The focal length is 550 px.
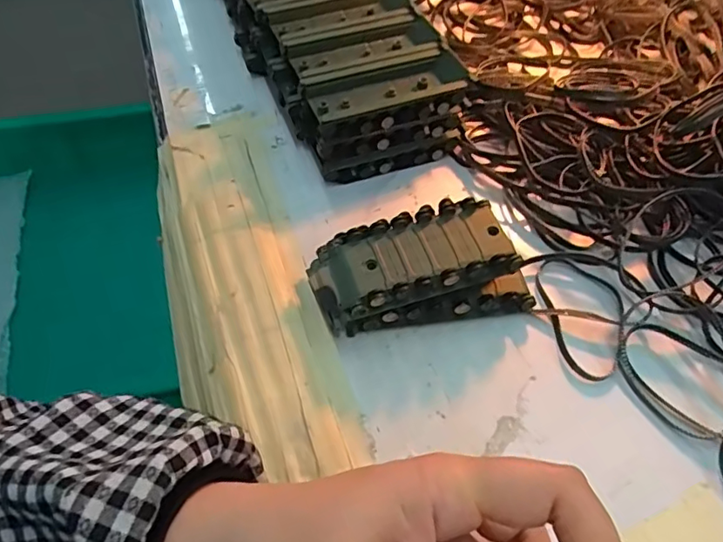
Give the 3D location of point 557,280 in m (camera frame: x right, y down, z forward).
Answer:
(0.109, 0.005, 0.309)

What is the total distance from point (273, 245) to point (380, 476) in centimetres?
17.2

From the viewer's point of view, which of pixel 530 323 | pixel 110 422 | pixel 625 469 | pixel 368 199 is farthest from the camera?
pixel 368 199

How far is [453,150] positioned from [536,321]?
0.440 feet

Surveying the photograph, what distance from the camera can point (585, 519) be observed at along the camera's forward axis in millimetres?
163

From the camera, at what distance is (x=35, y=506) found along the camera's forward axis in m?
0.181

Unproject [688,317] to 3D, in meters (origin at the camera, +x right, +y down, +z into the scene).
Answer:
(0.174, 0.025, 0.296)

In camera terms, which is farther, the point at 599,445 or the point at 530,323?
the point at 530,323

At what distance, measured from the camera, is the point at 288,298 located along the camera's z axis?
29.8cm

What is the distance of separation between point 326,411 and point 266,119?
224mm

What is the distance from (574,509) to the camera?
164 mm

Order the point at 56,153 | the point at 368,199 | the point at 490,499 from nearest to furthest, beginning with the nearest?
the point at 490,499 < the point at 368,199 < the point at 56,153

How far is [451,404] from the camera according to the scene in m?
0.267

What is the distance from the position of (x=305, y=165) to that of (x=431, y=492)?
0.243 metres

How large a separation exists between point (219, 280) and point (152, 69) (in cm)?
22.7

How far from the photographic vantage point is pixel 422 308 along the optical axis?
0.280 metres

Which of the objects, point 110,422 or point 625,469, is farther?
point 625,469

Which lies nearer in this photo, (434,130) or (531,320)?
(531,320)

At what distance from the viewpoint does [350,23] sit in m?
0.385

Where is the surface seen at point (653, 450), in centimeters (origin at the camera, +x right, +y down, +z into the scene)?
(13.5, 8.3, 25.5)

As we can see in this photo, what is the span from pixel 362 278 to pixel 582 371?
0.391ft

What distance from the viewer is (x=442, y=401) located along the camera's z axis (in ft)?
0.880

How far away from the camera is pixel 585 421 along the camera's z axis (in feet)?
0.864
